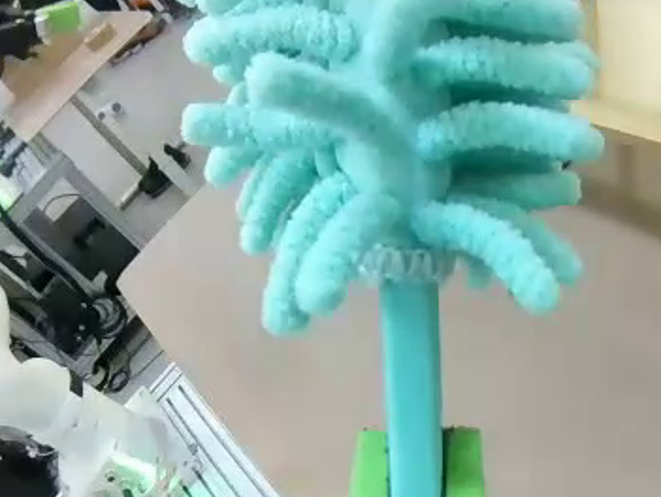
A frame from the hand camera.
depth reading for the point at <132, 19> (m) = 2.2
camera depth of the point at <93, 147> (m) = 3.2
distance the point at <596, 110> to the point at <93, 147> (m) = 3.0
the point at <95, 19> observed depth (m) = 2.4
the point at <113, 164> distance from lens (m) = 3.3
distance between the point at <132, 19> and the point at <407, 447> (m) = 2.4
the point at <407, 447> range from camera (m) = 0.1
